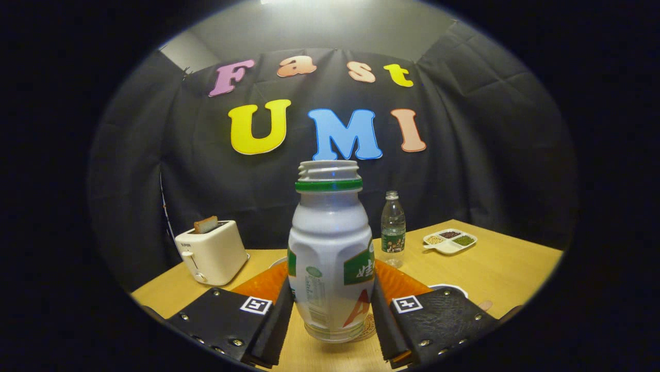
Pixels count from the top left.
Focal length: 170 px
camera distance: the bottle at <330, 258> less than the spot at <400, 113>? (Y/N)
Y
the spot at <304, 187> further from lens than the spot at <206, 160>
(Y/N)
N
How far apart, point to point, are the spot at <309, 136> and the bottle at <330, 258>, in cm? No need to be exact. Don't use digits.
sixty-seven centimetres
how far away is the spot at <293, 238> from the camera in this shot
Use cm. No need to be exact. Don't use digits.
nine centimetres
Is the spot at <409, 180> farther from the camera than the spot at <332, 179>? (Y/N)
Y
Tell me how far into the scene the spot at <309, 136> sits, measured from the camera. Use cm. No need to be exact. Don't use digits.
sixty-seven centimetres
